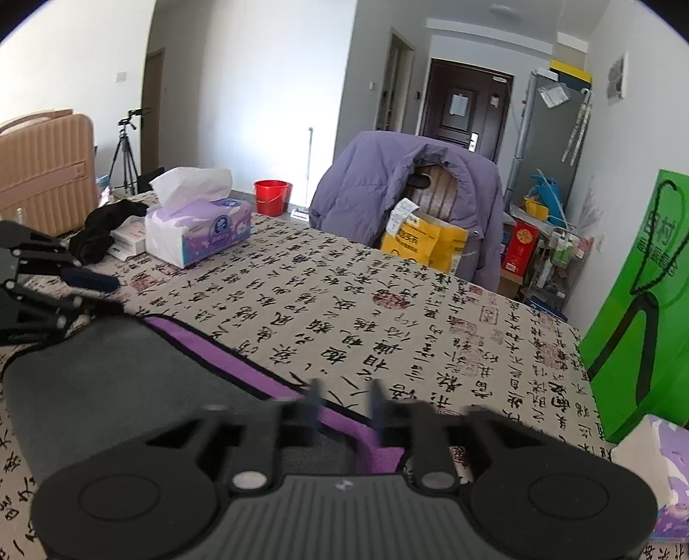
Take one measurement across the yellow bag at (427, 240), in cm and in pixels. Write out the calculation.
True span ~ 14.6 cm
Edge pixels: (398, 231), (462, 252)
Span in pixels = sqrt((462 - 398)**2 + (252 - 231)**2) = 67 px
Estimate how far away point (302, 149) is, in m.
2.58
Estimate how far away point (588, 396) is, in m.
0.27
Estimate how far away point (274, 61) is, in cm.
223.2
